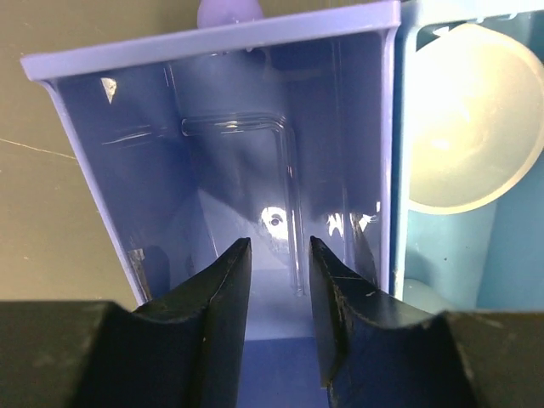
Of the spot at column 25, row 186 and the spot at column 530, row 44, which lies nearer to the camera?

The spot at column 530, row 44

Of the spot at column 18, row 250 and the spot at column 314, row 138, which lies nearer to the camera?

The spot at column 314, row 138

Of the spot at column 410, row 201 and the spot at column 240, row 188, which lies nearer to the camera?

The spot at column 410, row 201

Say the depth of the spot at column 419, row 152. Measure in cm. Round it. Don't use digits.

Twelve centimetres

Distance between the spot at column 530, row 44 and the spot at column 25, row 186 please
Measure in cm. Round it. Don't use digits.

Twenty-three centimetres

